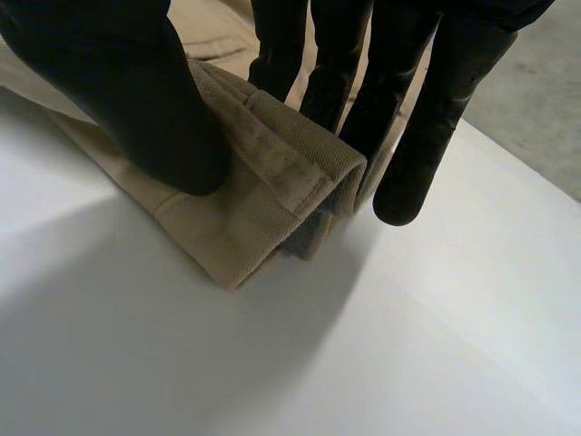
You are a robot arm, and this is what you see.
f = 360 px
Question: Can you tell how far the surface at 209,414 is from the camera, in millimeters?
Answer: 198 millimeters.

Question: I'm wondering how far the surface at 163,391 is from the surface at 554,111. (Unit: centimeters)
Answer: 65.8 centimeters.

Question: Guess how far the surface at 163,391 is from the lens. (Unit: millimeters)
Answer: 195 millimeters.

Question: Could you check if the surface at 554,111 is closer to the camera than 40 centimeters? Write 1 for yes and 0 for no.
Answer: 0

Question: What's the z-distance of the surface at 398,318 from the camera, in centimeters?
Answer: 28.3 centimeters.

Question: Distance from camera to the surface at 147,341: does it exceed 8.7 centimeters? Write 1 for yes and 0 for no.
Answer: 1

